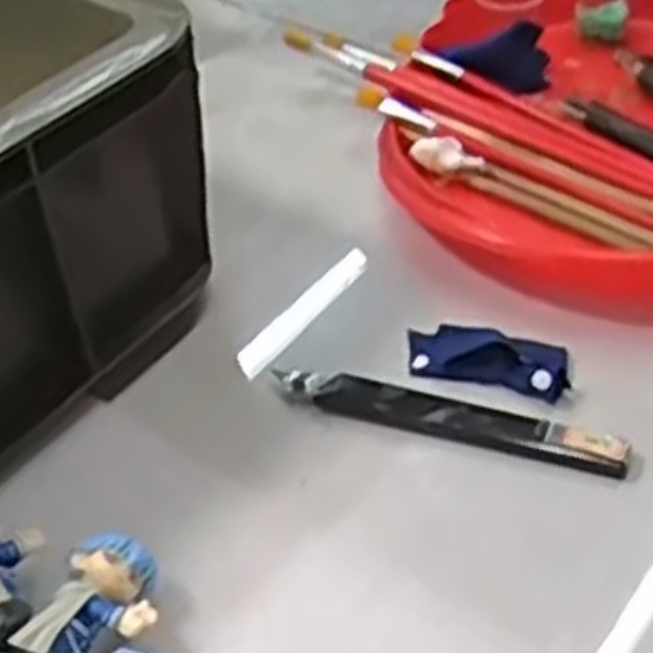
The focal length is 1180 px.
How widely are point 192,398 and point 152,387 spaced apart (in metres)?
0.018

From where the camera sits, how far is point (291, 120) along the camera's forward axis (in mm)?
615

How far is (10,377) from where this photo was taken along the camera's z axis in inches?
17.13

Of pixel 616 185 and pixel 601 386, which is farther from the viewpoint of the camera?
pixel 616 185

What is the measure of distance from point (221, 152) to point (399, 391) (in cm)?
17.2

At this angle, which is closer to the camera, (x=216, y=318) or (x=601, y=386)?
(x=601, y=386)

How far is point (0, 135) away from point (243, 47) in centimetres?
28.9

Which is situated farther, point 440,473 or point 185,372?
point 185,372

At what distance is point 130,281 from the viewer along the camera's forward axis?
1.584 ft

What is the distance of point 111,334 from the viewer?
47.5 centimetres

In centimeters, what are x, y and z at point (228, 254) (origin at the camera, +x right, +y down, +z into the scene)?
(-4.2, -3.1, 52.4)

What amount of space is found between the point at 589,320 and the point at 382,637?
17.6 cm

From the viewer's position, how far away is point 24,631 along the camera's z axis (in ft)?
1.193

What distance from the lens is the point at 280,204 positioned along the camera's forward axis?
55.2 centimetres

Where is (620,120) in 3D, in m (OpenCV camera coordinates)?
(0.141, -0.099, 0.564)

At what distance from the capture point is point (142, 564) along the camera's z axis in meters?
0.387

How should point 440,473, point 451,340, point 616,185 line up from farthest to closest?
point 616,185 > point 451,340 > point 440,473

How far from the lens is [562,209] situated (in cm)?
53.1

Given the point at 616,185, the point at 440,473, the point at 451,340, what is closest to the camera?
the point at 440,473

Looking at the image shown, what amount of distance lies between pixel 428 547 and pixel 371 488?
0.033 meters

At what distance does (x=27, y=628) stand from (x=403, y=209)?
0.844 ft

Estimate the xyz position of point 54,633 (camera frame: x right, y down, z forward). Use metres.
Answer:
(-0.082, 0.094, 0.362)

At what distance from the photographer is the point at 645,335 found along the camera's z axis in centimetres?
47.7
